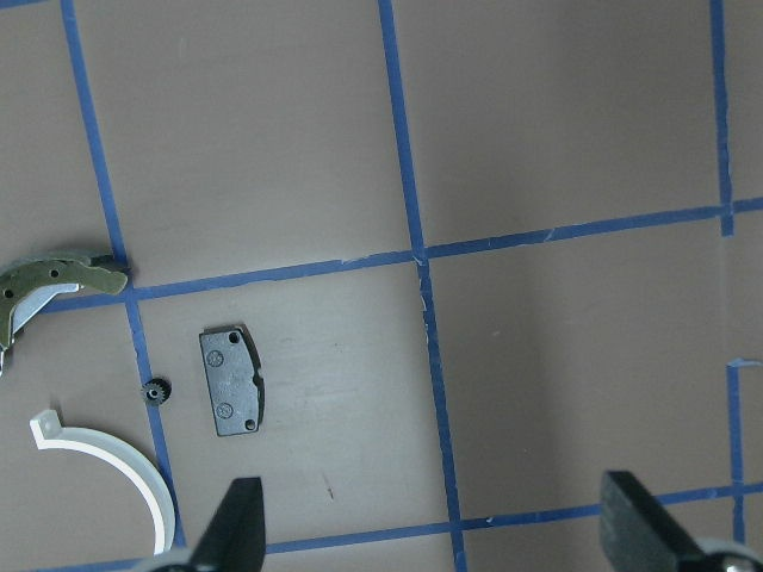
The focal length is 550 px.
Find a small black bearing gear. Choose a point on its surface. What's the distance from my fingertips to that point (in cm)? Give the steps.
Where the fingertips would meet: at (427, 486), depth ≈ 16.0 cm
Small black bearing gear: at (157, 390), depth ≈ 45.1 cm
Forward = object depth − fingertip depth = 45.1 − 16.0 = 29.1 cm
Right of the fingertips ≈ -19.7 cm
Down from the fingertips ≈ 2.6 cm
Total distance = √(forward² + right² + down²) = √(29.1² + (-19.7)² + 2.6²) = 35.2 cm
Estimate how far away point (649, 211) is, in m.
0.434
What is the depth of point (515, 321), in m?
0.448
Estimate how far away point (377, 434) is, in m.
0.464
